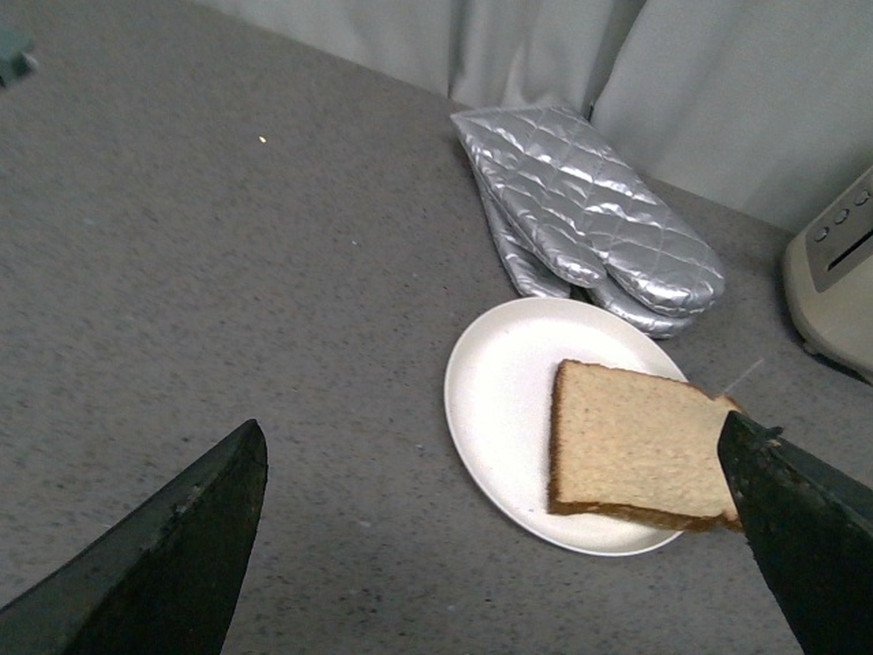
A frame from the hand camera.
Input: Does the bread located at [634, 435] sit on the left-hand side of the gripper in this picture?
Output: no
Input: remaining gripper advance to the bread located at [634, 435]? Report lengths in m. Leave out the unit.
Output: 0.196
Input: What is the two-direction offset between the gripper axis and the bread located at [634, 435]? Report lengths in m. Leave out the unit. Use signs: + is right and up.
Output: 0.120, -0.167
